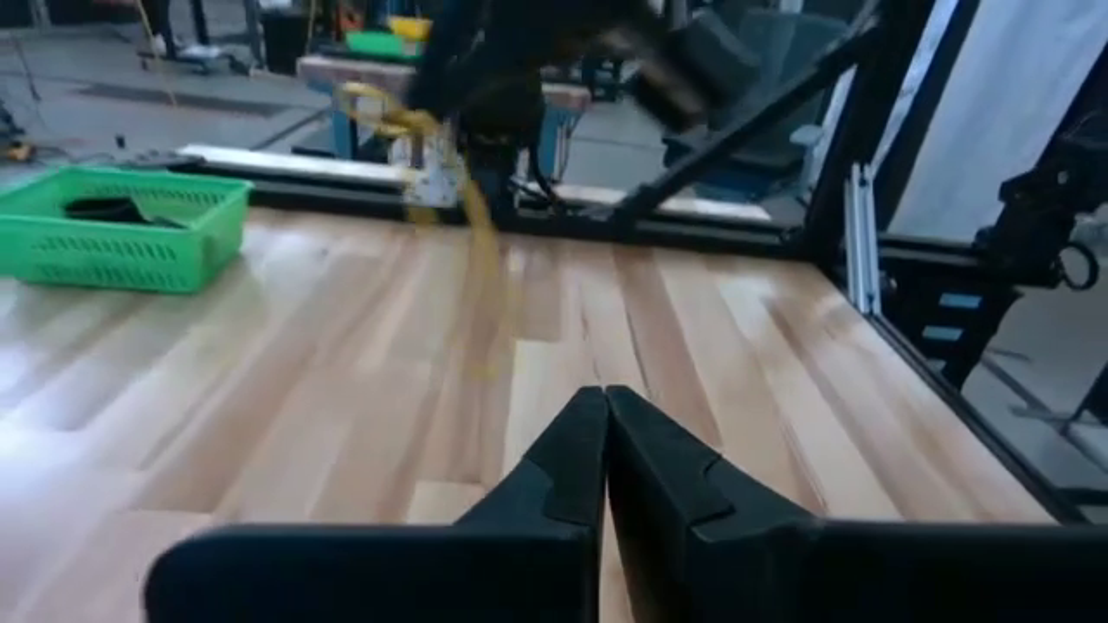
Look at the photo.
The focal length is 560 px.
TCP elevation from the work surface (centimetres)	15.6
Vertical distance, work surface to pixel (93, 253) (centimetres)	3.3
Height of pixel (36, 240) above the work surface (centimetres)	4.1
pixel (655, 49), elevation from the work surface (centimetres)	21.2
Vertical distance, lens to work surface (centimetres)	22.6
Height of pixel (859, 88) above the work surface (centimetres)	18.0
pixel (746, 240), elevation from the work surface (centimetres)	1.7
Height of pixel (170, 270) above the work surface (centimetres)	2.3
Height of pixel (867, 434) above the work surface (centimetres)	0.0
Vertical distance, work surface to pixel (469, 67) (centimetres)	20.0
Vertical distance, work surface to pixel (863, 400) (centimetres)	0.0
